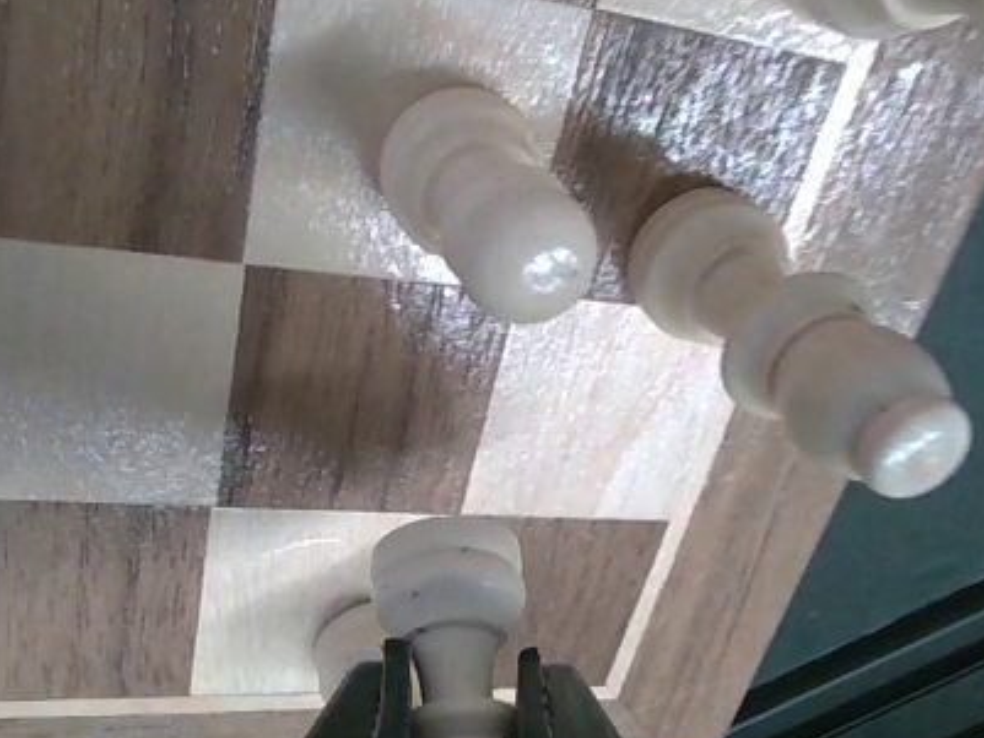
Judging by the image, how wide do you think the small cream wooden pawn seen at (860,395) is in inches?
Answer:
About 0.6 in.
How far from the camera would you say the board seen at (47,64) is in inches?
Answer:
About 3.3 in.
